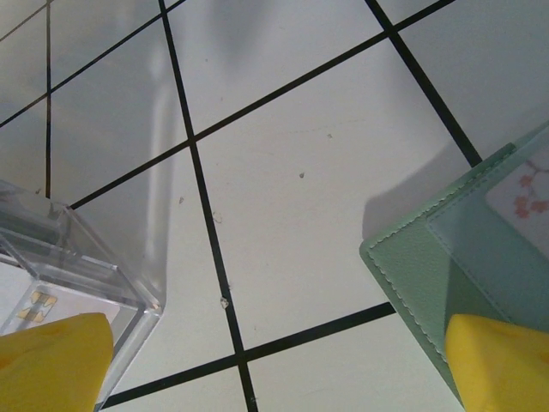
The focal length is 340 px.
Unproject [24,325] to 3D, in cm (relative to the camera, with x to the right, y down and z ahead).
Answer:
(-9.0, 4.3, 12.2)

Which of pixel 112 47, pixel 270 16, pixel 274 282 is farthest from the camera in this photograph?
pixel 112 47

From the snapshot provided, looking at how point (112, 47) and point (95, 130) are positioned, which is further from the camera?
point (112, 47)

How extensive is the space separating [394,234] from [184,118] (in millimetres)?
116

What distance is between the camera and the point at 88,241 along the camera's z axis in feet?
0.533

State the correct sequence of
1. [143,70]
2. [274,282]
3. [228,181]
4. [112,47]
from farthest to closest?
[112,47]
[143,70]
[228,181]
[274,282]

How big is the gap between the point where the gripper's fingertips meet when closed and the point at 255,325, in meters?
0.032

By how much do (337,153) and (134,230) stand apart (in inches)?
3.99

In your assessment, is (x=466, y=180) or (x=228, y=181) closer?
(x=466, y=180)

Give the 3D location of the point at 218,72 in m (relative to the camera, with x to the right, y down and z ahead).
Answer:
(-0.028, -0.069, 0.171)

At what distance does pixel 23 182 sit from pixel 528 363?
0.257m

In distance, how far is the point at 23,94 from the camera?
9.63 inches

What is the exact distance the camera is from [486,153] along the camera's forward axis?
110 millimetres

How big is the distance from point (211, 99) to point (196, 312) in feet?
0.328

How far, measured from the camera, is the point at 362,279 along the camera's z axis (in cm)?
11.4

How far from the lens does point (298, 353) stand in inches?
4.53

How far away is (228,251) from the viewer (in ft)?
0.451

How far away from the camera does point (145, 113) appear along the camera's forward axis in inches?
7.25

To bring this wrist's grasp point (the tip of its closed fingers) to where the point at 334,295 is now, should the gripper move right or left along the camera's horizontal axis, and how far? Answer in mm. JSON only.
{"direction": "right", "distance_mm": 20}

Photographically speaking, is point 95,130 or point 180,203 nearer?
point 180,203

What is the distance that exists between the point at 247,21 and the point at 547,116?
0.138 meters

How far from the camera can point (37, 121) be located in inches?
8.90

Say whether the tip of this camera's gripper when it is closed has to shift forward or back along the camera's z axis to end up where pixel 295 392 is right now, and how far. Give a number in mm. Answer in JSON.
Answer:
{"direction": "forward", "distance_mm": 18}

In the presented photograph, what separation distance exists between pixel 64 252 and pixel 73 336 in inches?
2.87

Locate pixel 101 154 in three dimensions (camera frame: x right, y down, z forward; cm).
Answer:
(-9.6, -3.0, 18.9)

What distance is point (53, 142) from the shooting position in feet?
0.691

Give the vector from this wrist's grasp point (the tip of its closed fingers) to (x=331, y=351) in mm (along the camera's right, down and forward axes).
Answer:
(18, 13, 17)
